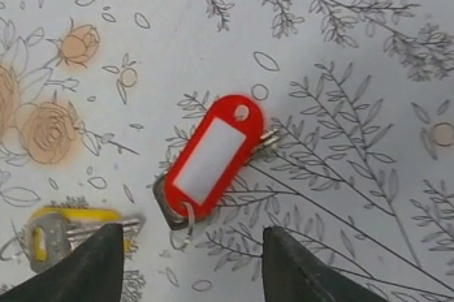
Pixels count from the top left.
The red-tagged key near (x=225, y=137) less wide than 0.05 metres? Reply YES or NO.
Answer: YES
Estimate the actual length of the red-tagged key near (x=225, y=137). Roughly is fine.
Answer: about 0.05 metres
